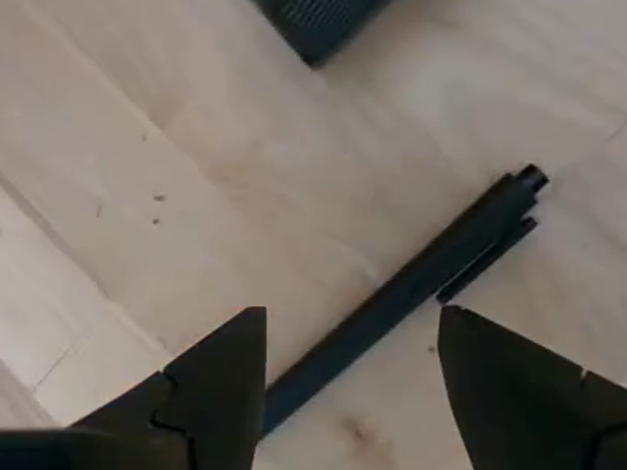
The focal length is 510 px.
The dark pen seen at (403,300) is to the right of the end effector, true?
Yes.
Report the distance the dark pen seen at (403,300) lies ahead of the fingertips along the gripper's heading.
2.2 centimeters.
